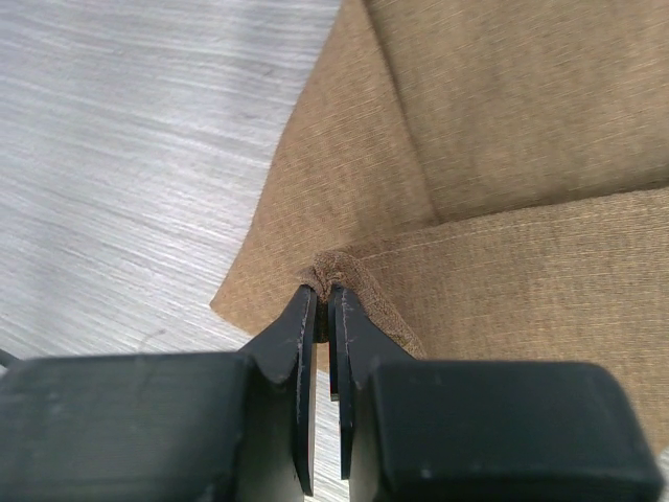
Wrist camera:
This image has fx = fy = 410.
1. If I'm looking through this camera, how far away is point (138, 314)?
That's 298mm.
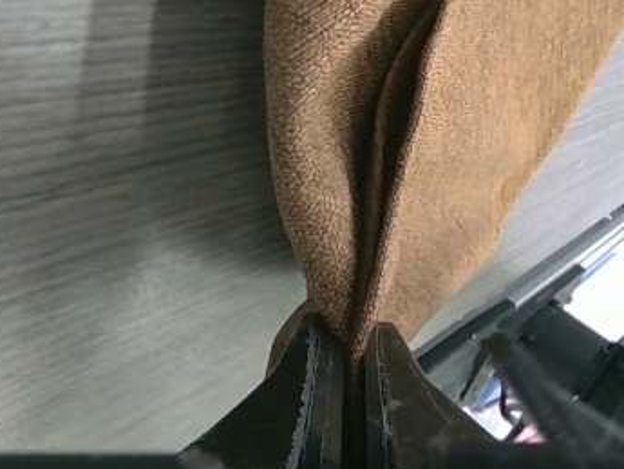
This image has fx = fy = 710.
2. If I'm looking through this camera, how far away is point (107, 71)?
That's 127mm.
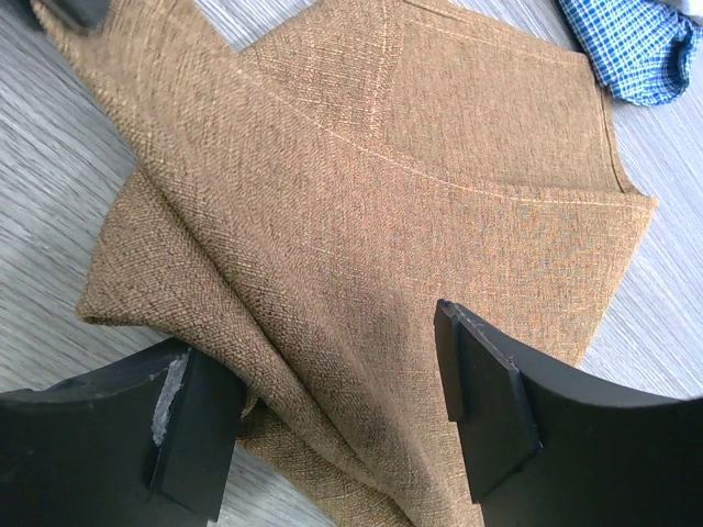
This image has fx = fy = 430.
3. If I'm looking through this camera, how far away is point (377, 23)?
That's 186mm.
